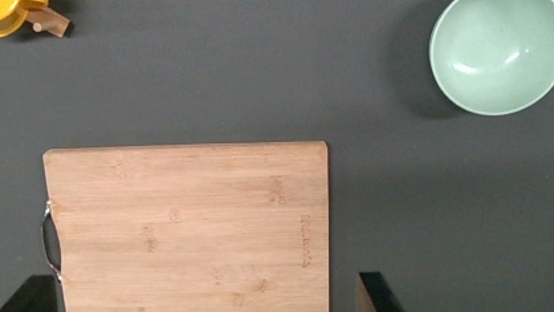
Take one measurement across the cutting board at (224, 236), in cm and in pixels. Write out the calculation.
Actual span ≈ 32.5 cm
Edges: (58, 236), (328, 236)
Apparent span = 328 − 58 = 270 px
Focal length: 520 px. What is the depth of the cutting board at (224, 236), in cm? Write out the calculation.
Depth = focal length × actual span / apparent span = 520 × 32.5 / 270 = 62.6 cm
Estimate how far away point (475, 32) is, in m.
0.546
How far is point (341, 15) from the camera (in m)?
0.560
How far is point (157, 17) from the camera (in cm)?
57.1
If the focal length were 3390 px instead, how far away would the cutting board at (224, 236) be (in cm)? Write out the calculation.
Depth = focal length × actual span / apparent span = 3390 × 32.5 / 270 = 408.1 cm
